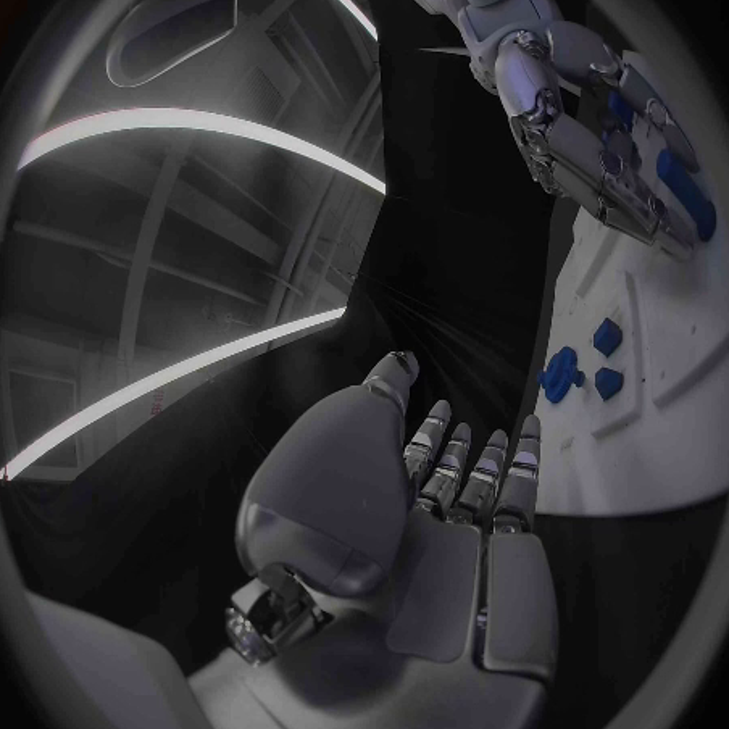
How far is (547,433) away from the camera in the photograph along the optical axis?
0.183 m

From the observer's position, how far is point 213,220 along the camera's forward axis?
6.205ft

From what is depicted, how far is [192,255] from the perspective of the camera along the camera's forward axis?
187.2cm

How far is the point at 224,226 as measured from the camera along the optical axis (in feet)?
6.652

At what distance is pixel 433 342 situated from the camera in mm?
1203

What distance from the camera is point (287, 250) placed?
289.5 centimetres

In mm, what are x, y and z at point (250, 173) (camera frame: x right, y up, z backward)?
(-1317, 1789, -2034)

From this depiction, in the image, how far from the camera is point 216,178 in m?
1.754

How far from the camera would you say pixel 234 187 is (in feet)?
6.428

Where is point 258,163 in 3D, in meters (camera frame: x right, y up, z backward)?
(-1.242, 1.905, -2.053)

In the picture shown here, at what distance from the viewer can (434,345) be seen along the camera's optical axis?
1188 millimetres
